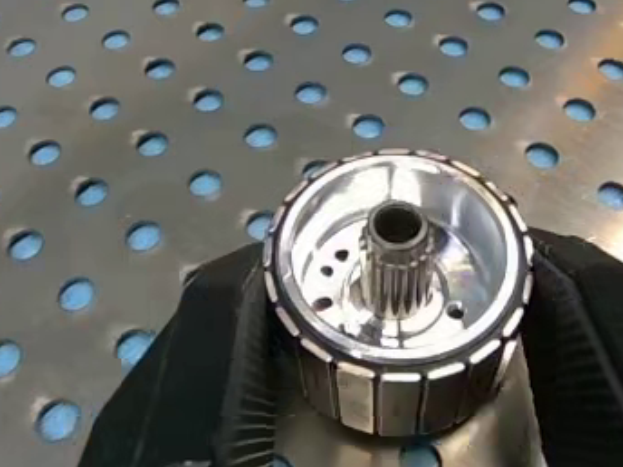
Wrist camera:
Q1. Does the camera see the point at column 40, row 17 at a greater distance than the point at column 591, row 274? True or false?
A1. true

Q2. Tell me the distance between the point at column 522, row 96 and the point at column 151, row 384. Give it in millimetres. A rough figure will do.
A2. about 104 mm

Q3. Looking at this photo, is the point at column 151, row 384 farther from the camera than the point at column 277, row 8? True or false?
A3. false

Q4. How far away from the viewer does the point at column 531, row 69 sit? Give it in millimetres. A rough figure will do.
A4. about 155 mm

